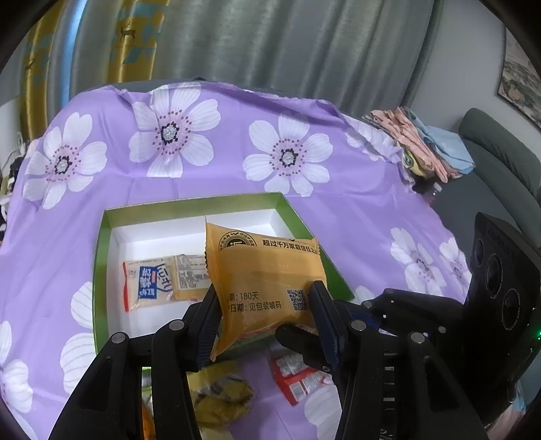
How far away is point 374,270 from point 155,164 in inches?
20.34

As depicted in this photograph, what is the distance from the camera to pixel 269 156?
493 mm

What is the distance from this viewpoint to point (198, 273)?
24.2 centimetres

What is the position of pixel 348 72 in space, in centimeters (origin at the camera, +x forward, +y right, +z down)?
(78.0, 40.7, -81.0)

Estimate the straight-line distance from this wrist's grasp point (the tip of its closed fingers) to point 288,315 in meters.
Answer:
0.031

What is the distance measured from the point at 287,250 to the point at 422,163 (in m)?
0.725

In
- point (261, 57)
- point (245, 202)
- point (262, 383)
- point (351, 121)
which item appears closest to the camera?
point (262, 383)

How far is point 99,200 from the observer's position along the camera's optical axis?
0.294 meters

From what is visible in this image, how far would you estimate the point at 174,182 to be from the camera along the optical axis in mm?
399

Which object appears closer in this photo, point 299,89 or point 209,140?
point 209,140

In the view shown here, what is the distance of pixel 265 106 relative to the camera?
437 millimetres

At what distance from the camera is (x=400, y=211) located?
1.955 ft

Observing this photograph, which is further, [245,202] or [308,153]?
[308,153]

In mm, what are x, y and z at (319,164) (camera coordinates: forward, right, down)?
(529, 135, -178)

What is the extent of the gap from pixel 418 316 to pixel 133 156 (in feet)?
1.788

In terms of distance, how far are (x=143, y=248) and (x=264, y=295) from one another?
24.3 centimetres

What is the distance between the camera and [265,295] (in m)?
0.104

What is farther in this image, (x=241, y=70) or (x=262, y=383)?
(x=241, y=70)

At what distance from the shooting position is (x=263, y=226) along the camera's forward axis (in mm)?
363

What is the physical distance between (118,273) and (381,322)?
11.71 inches

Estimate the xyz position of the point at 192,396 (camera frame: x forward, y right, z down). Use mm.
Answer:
(128, -65, 142)

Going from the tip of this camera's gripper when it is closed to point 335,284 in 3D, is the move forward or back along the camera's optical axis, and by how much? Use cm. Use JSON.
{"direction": "forward", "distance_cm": 11.0}

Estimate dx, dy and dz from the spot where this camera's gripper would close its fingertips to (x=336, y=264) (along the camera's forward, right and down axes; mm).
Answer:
(212, 117, 23)

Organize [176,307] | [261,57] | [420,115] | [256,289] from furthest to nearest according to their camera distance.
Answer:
[420,115], [261,57], [176,307], [256,289]

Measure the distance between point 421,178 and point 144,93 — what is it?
3.100 ft

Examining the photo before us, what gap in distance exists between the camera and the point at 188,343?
6.9 cm

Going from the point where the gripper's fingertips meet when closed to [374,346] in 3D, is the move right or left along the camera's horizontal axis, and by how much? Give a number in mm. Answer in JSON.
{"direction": "right", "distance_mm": 40}
